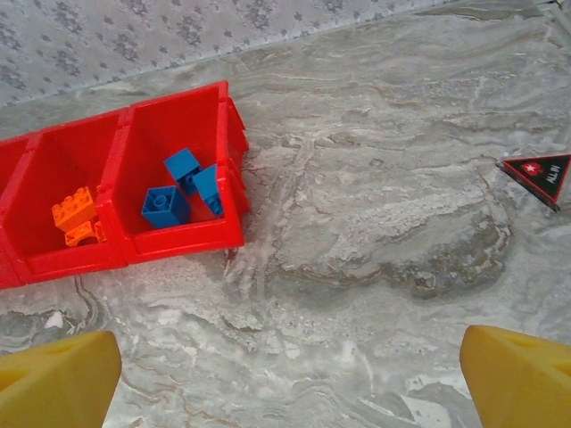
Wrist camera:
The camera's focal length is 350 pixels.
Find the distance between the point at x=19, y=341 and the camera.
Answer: 35.7 centimetres
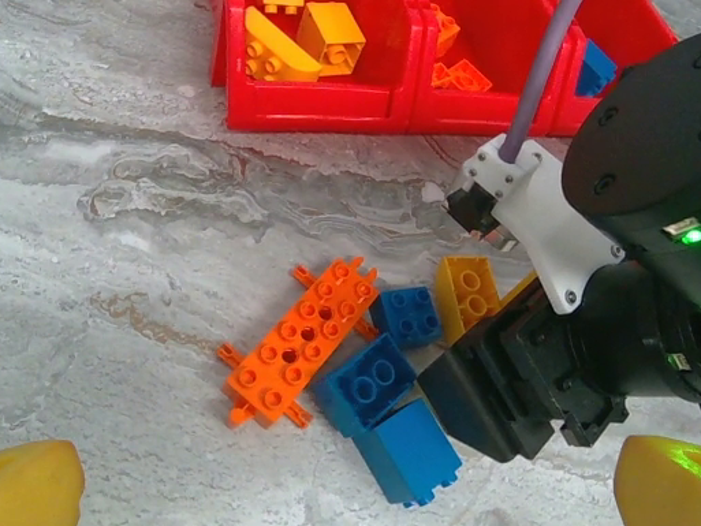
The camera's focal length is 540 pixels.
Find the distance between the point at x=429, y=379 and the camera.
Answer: 26.3 centimetres
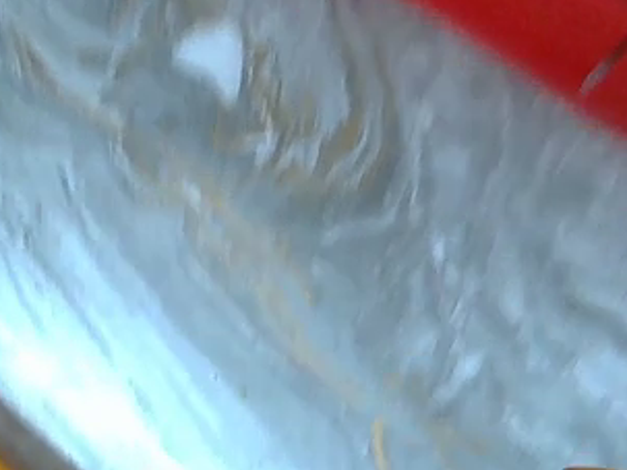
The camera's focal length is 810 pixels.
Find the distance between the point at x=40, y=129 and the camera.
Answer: 22.2 centimetres
